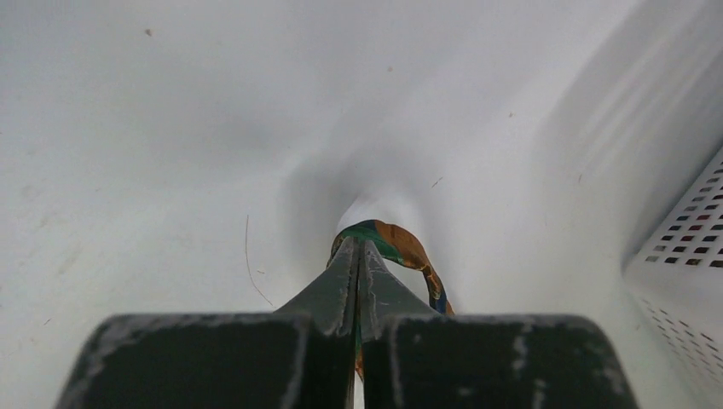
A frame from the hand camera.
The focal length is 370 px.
Input: Which sits further from the lens, the spot at (x=620, y=214) or the spot at (x=76, y=313)?
Output: The spot at (x=620, y=214).
Input: I need to know: is the spot at (x=458, y=77) nearer the camera than the spot at (x=89, y=222) is?
Output: No.
Input: Please report the distance between the lens and the spot at (x=592, y=370).
Output: 1.2 inches.
Input: How far away does the spot at (x=84, y=43) sit from the point where this was shot?
Output: 6.0 inches.
Input: Let me know the depth of the spot at (x=433, y=211).
Output: 8.6 inches.
